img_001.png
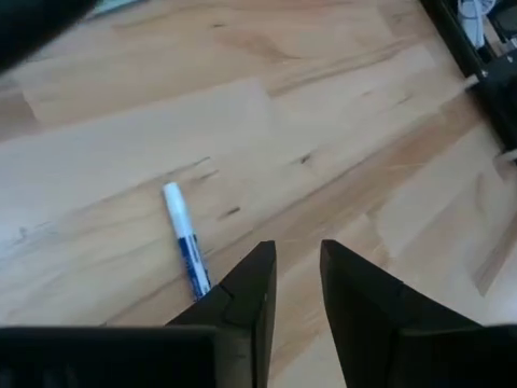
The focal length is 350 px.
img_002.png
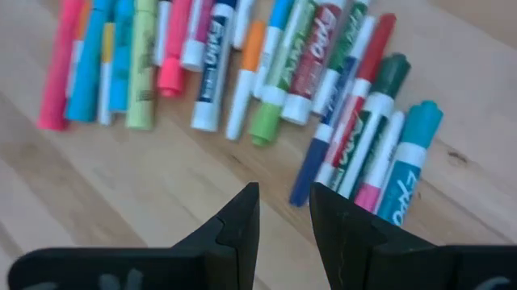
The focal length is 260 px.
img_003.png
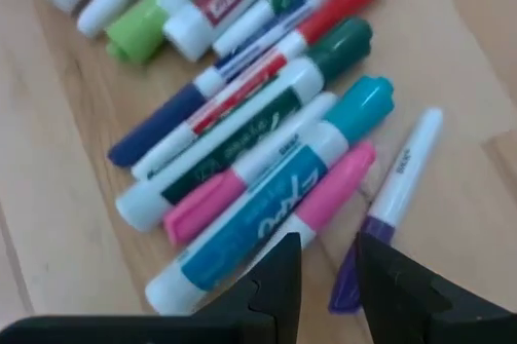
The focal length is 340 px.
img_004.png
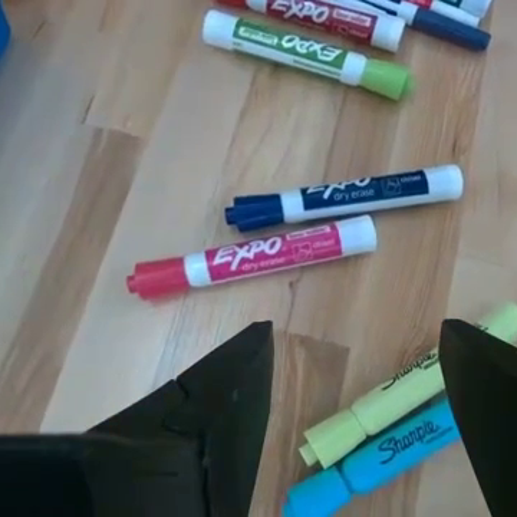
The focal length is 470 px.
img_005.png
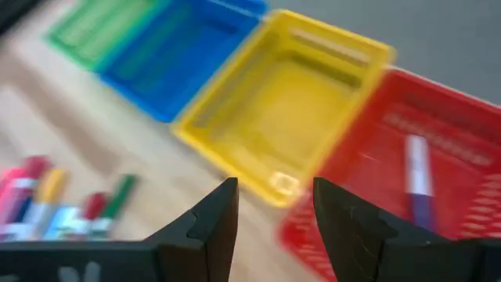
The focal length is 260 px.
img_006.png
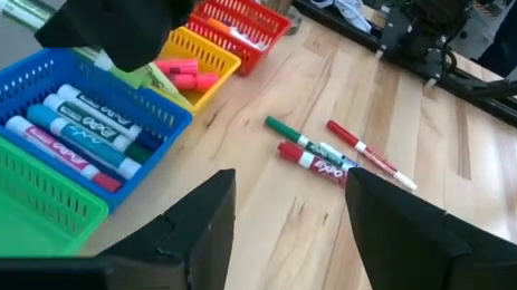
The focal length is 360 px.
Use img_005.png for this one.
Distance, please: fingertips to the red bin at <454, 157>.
Around 181 mm to the red bin at <454, 157>.
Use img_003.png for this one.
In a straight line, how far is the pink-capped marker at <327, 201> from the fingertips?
I'd put it at 21 mm.
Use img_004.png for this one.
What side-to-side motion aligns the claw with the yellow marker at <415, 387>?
Around 33 mm to the right.
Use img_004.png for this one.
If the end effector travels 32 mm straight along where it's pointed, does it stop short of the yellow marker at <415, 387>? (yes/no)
Yes.
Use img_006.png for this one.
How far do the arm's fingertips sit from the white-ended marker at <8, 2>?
The white-ended marker at <8, 2> is 234 mm away.
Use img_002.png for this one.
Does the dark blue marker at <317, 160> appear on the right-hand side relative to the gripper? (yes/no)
Yes.
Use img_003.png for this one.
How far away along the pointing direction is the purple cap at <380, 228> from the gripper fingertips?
14 mm from the fingertips.
